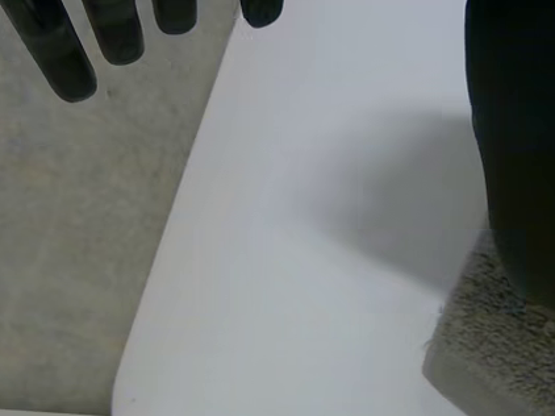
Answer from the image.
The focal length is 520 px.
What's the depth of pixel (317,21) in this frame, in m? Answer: 0.404m
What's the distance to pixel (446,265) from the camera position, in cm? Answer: 24.1cm
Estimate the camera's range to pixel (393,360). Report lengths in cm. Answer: 25.6cm
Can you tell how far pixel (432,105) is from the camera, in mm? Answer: 273mm
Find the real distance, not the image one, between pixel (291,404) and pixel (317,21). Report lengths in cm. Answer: 28.2cm
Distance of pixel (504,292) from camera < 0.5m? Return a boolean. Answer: True
